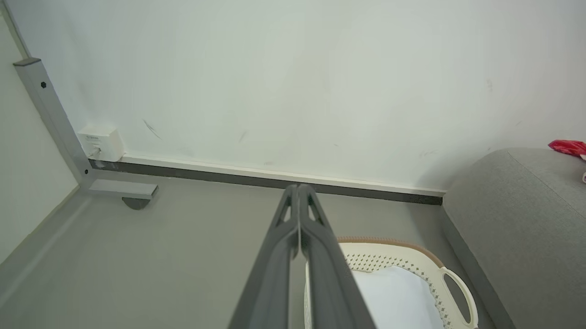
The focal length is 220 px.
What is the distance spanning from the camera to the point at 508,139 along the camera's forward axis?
66.9cm

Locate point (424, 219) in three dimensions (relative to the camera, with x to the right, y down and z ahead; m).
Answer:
(0.460, 0.160, 0.775)

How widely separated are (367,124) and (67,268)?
0.832 m

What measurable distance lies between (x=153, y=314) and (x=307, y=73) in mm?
641

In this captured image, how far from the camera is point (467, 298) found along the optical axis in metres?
0.394

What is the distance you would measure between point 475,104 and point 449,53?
18.0cm

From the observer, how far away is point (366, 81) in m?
0.565

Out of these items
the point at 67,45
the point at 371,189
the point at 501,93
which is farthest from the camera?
the point at 371,189

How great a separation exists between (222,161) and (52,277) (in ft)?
1.590

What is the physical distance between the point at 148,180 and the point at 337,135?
0.623 m

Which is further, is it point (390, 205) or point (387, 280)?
point (390, 205)

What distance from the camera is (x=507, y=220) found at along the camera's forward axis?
0.472 metres

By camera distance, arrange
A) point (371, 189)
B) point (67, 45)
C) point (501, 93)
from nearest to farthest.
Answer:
point (67, 45) → point (501, 93) → point (371, 189)

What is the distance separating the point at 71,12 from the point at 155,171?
1.461ft

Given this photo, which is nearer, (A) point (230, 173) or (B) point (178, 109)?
(B) point (178, 109)

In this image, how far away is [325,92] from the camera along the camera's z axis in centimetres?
58.3

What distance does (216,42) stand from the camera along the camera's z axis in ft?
1.672

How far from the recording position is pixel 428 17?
0.477 m

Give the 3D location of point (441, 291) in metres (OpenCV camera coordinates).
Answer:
(0.306, 0.243, 0.448)

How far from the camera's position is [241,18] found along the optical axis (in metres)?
0.481

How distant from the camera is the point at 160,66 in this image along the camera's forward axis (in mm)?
540

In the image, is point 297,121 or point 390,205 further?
point 390,205

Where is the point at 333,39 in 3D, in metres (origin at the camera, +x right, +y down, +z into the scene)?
(0.093, -0.312, 0.507)
